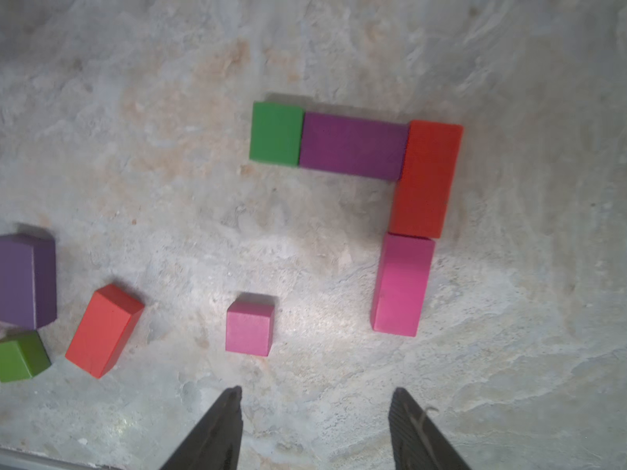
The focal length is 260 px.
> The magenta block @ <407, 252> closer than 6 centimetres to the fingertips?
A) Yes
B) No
B)
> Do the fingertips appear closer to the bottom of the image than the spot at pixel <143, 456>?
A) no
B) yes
A)
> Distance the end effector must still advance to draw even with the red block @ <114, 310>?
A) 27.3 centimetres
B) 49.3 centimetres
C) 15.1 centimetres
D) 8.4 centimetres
D)
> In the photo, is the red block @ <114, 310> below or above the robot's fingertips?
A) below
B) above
B)
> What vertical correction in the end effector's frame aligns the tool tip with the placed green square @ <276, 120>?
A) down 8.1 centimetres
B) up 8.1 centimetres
B)
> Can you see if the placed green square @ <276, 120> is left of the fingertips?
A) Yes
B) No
A)
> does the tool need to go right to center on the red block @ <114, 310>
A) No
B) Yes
A)
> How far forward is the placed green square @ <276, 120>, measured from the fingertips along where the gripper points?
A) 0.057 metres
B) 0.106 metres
B)
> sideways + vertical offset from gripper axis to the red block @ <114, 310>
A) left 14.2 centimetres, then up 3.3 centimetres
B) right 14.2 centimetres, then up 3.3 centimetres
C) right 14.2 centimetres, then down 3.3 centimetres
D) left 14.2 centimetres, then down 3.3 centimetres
D)
